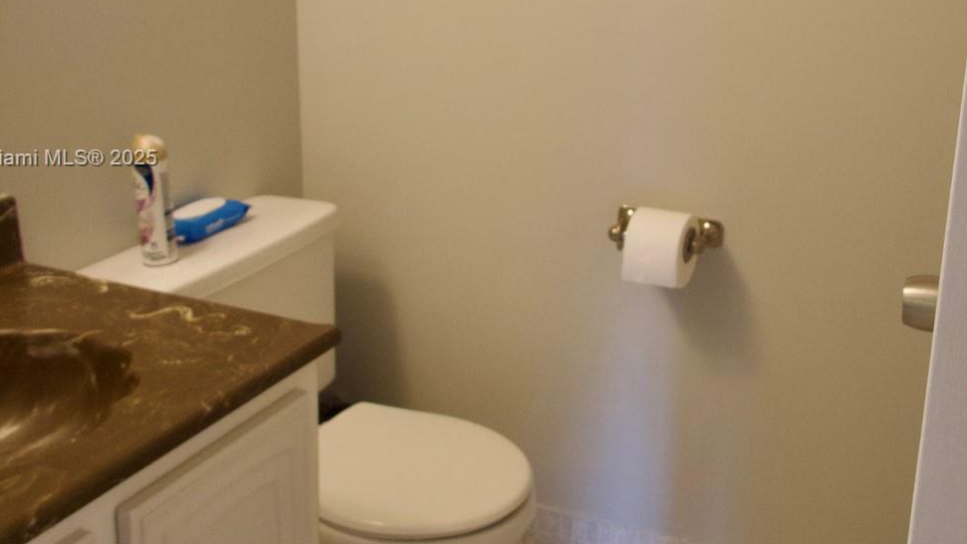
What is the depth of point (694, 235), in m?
1.999
